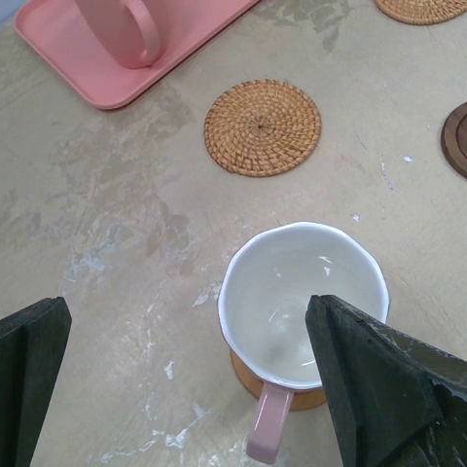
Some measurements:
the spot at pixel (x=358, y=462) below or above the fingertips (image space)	below
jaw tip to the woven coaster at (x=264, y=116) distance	11.2 in
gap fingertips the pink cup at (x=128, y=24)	12.6 in
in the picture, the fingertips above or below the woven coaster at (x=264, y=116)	below
